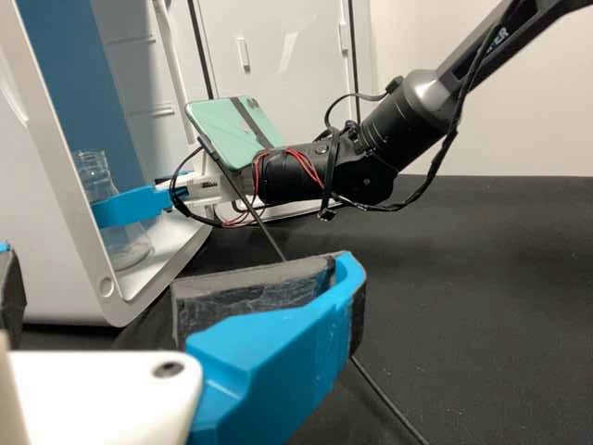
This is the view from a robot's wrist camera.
* **measured depth of the flask at 93,171:** 46.4 centimeters
* **measured depth of the spot at 468,402:** 29.3 centimeters
* **measured depth of the spot at 292,82:** 58.6 centimeters
* **measured depth of the spot at 538,267:** 43.2 centimeters
